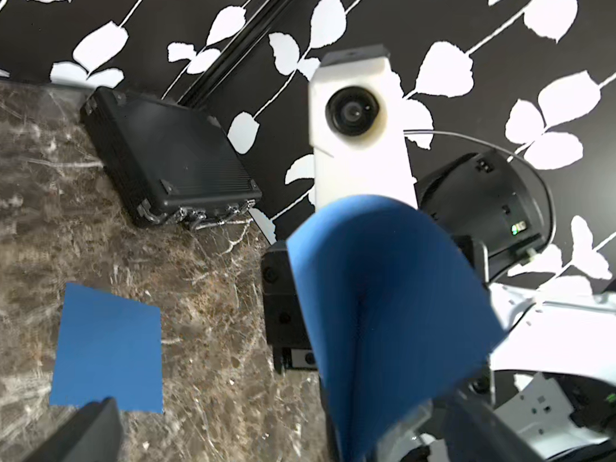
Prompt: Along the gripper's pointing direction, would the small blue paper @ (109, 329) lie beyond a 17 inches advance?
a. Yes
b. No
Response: b. No

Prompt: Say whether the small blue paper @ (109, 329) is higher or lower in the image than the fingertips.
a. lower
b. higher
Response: b. higher

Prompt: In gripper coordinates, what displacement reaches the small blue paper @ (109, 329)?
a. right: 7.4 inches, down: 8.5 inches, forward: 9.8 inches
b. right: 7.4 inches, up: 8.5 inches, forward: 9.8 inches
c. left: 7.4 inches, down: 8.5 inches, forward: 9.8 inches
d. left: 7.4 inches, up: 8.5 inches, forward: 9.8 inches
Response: c. left: 7.4 inches, down: 8.5 inches, forward: 9.8 inches

